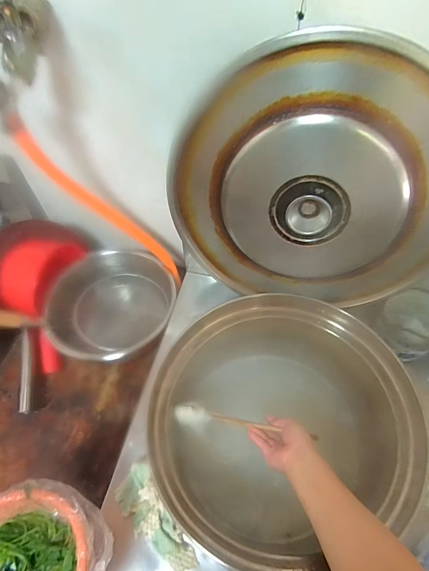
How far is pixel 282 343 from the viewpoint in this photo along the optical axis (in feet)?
2.593

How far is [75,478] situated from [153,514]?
0.813ft

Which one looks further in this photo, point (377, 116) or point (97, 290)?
point (97, 290)

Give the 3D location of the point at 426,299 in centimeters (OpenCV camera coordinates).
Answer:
(41.2, 3.1, 64.3)

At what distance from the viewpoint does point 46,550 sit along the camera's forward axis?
1.408 feet

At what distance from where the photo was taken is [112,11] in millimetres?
554

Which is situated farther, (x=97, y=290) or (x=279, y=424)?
(x=97, y=290)

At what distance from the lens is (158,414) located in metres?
0.566

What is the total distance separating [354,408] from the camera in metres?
0.703

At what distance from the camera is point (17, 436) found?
28.23 inches

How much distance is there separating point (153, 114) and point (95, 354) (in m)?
0.510

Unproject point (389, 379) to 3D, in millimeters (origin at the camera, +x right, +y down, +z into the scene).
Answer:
(317, 173, 586)

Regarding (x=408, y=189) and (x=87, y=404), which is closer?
(x=408, y=189)

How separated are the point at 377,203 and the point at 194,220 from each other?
30.0cm

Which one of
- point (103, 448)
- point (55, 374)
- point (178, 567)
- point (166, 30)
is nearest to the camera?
point (178, 567)

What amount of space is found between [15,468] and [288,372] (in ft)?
2.012

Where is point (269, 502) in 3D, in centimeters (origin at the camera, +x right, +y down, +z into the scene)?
(11.7, 46.1, 66.9)

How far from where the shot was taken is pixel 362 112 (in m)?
0.445

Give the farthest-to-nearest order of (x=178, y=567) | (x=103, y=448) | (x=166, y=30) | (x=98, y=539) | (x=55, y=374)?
(x=55, y=374), (x=103, y=448), (x=166, y=30), (x=178, y=567), (x=98, y=539)

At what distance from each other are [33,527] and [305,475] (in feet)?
1.275

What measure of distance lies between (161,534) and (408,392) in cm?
46.3

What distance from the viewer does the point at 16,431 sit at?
72.4 cm

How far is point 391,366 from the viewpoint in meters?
0.582
